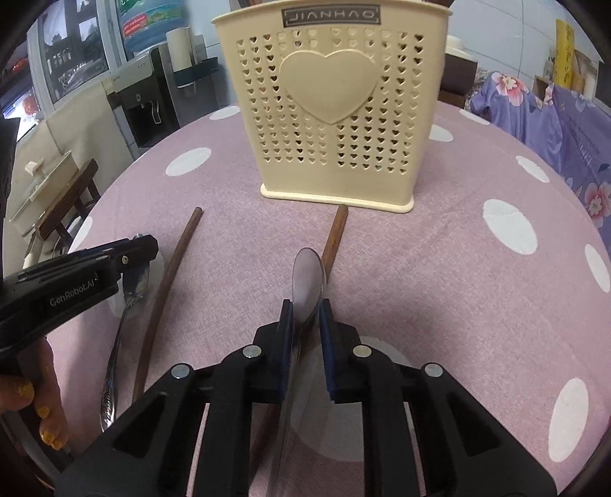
What's the depth to the spot at (326,254) in cm? Roughly is fine.
Roughly 16 cm.
Need depth of the spot at (142,346) from the camera. [cm] Roughly is fine.
Roughly 12 cm.
Between the spot at (375,252) and the spot at (298,395), what's closest to the camera?
The spot at (298,395).
